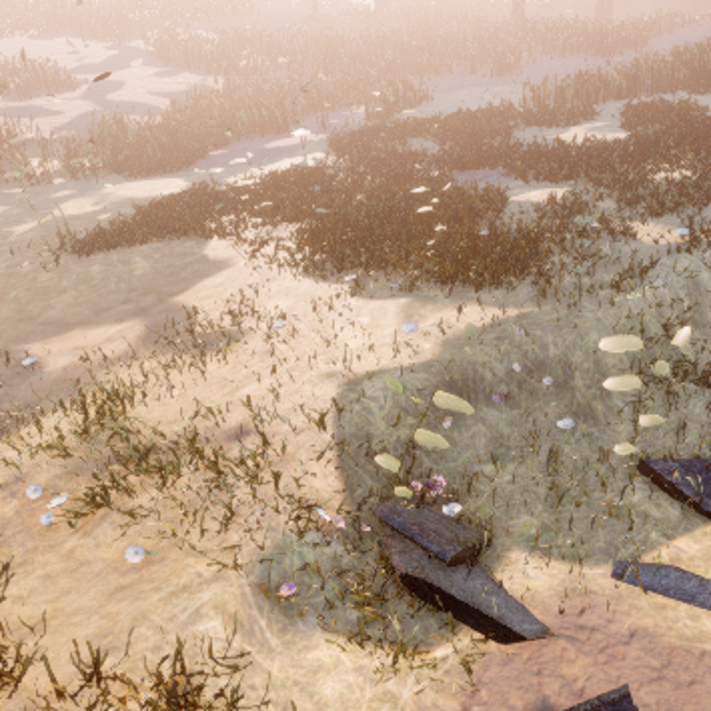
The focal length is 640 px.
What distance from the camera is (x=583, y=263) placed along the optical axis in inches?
398

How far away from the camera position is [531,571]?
623 cm

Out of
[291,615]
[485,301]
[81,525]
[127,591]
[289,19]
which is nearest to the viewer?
[291,615]

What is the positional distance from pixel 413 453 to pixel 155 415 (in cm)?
367

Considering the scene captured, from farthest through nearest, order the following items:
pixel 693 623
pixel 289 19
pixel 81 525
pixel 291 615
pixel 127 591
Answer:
1. pixel 289 19
2. pixel 81 525
3. pixel 127 591
4. pixel 291 615
5. pixel 693 623

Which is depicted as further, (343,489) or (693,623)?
(343,489)

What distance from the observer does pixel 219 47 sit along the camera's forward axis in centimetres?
4089

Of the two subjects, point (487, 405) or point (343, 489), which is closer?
point (343, 489)

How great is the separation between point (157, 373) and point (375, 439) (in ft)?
14.4

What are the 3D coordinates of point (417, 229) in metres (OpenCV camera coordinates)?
(1.30, -2.45, 13.20)

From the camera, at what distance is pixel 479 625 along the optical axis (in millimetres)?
5539

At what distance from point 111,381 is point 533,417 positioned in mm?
6172

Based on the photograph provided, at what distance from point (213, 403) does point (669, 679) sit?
648cm

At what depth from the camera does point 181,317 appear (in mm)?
12425

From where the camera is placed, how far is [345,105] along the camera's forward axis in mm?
33260

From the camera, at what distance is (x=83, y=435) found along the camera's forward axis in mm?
9133

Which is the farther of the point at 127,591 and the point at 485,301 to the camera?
the point at 485,301

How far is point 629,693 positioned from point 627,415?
4.26 meters

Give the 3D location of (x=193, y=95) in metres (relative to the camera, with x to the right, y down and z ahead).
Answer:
(-7.90, -12.82, 35.63)

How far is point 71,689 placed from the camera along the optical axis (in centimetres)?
571

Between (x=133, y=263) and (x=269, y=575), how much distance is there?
34.9 feet

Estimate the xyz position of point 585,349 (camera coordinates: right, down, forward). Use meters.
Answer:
(3.12, -0.07, 8.42)

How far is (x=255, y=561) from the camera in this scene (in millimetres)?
6482
